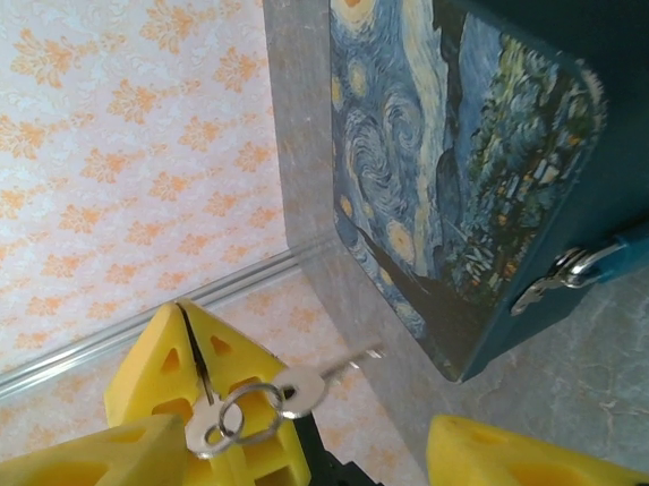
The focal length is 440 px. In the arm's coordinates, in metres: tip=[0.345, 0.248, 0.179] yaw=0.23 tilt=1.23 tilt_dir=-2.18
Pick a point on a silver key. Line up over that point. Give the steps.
Silver key: at (206, 421)
Spot straight below the gripper: (622, 274)
Offset right in the image: about -0.015 m
Offset up in the image: about -0.015 m
Image right, in the arm's axes = (cos(yaw), sin(yaw)) = (cos(0.23), sin(0.23)) = (0.974, 0.228)
Image up, in the arm's axes = (-sin(yaw), cos(yaw)) = (-0.228, 0.974)
Move = offset right * image right + offset up * image up = -0.015 * (0.974, 0.228) + (-0.015) * (-0.228, 0.974) = (-0.011, -0.018) m
New position = tip + move = (0.345, 0.248) + (-0.011, -0.018) = (0.334, 0.230) m
Length of the move = sqrt((-0.011)^2 + (-0.018)^2) = 0.021 m
Lined up before the move (within 0.02 m)? 0.021 >= 0.02, so no
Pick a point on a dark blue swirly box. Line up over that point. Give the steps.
Dark blue swirly box: at (449, 159)
Spot straight below the gripper: (622, 274)
Offset right in the image: about -0.062 m
Offset up in the image: about -0.023 m (measured parallel to the ground, though from here the point appears above the landing spot)
Image right, in the arm's axes = (cos(yaw), sin(yaw)) = (cos(0.23), sin(0.23)) = (0.974, 0.228)
Image up, in the arm's axes = (-sin(yaw), cos(yaw)) = (-0.228, 0.974)
Move = offset right * image right + offset up * image up = -0.062 * (0.974, 0.228) + (-0.023) * (-0.228, 0.974) = (-0.055, -0.037) m
New position = tip + move = (0.345, 0.248) + (-0.055, -0.037) = (0.290, 0.211) m
Length of the move = sqrt((-0.055)^2 + (-0.037)^2) = 0.066 m
Lined up before the move (within 0.02 m)? 0.066 >= 0.02, so no
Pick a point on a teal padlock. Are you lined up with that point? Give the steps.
Teal padlock: at (632, 241)
Spot straight below the gripper: (622, 274)
Offset right in the image: about -0.012 m (measured parallel to the ground, though from here the point appears right of the landing spot)
Offset up in the image: about -0.042 m (measured parallel to the ground, though from here the point appears above the landing spot)
Image right, in the arm's axes = (cos(yaw), sin(yaw)) = (cos(0.23), sin(0.23)) = (0.974, 0.228)
Image up, in the arm's axes = (-sin(yaw), cos(yaw)) = (-0.228, 0.974)
Move = offset right * image right + offset up * image up = -0.012 * (0.974, 0.228) + (-0.042) * (-0.228, 0.974) = (-0.002, -0.044) m
New position = tip + move = (0.345, 0.248) + (-0.002, -0.044) = (0.343, 0.204) m
Length of the move = sqrt((-0.002)^2 + (-0.044)^2) = 0.044 m
Lined up (within 0.02 m)? 0.044 >= 0.02, so no
